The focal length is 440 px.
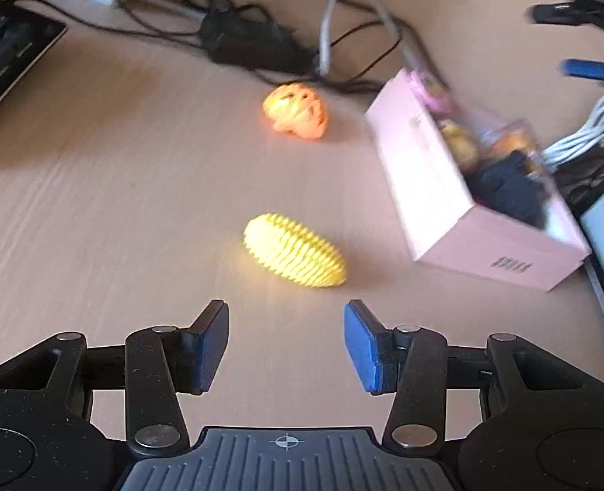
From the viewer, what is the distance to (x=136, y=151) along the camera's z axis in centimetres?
27.2

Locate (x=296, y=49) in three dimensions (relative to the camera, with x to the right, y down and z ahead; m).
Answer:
(-0.005, -0.195, 0.409)

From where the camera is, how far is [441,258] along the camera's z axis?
1.132 ft

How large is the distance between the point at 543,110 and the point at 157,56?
48.2 cm

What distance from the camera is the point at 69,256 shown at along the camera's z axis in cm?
20.7

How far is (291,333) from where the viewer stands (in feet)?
0.817

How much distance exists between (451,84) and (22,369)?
20.94 inches

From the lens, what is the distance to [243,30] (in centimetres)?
38.2

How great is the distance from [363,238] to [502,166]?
172mm

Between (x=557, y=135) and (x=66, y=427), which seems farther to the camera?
(x=557, y=135)

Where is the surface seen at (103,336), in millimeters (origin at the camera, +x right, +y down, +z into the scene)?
(-95, 45, 193)

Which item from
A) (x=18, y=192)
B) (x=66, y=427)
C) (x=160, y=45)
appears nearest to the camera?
(x=66, y=427)

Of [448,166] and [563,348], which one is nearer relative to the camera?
[448,166]

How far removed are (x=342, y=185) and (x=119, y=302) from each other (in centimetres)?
21.0

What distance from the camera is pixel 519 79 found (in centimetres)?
47.9

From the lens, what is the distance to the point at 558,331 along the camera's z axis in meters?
0.392

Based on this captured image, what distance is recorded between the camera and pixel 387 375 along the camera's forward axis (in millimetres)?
106

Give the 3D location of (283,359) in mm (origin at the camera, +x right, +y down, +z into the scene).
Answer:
(-10, 63, 236)

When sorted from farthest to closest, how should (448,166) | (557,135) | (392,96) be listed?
1. (557,135)
2. (392,96)
3. (448,166)

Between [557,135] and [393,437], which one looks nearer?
[393,437]

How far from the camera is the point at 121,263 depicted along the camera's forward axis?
0.221 metres

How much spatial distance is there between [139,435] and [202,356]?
0.043 meters

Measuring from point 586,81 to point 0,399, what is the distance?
63.8cm
